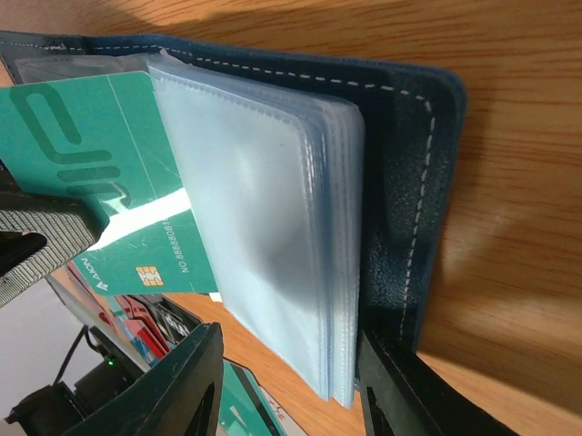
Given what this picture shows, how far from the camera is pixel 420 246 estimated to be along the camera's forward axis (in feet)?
0.228

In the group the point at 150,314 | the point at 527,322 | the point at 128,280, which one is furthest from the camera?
the point at 150,314

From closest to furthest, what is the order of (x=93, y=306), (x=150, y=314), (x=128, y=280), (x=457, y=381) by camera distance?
1. (x=457, y=381)
2. (x=128, y=280)
3. (x=150, y=314)
4. (x=93, y=306)

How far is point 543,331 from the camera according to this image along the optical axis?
6.6cm

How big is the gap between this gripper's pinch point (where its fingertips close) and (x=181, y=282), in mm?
57

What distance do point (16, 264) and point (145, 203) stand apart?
0.051 metres

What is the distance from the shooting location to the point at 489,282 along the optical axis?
0.223ft

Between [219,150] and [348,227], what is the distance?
0.114 ft

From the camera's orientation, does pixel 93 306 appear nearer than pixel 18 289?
No

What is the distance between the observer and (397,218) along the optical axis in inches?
2.73

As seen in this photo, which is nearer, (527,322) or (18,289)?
(527,322)

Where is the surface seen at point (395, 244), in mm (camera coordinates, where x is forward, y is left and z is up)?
(73, -22, -6)

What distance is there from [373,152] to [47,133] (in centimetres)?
9.2

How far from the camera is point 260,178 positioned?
75mm

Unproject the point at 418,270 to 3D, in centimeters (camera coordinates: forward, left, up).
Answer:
(7.3, -2.7, -1.1)

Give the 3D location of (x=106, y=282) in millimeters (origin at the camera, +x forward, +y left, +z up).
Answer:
(139, 71, -26)

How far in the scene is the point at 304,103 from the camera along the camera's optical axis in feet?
0.197

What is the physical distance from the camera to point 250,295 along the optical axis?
11.3 cm

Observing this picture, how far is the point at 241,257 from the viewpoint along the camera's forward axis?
0.103 meters

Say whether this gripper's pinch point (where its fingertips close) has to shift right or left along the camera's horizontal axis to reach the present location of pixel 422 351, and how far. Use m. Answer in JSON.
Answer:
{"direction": "right", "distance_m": 0.034}

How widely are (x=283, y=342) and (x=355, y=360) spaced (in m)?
0.026

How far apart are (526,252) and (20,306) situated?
2.808ft

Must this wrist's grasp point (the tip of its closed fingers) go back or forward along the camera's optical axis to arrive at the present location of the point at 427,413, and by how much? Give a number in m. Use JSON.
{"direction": "back", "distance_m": 0.042}

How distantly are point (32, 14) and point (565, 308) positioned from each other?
0.619ft

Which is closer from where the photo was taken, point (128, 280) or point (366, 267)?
point (366, 267)

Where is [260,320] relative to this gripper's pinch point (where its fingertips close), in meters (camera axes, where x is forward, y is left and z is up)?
(0.023, 0.010, -0.001)

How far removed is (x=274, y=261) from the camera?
0.089 m
